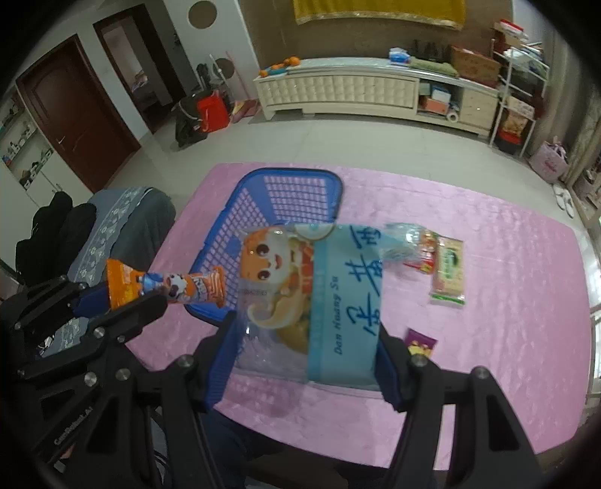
depth of the spot at pixel 445,114
In feet, please. Format: JSON
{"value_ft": 3.6}

At what distance from the camera does the spot at pixel 250,110 appear? In feet, please. Format: JSON
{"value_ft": 5.7}

Let me know the depth of the spot at pixel 448,134. In feet, please. Format: JSON
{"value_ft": 3.8}

How much extra distance from the camera does the spot at pixel 188,87 have compared with the spot at pixel 196,134? In feet, please. Format: JSON
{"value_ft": 2.4}

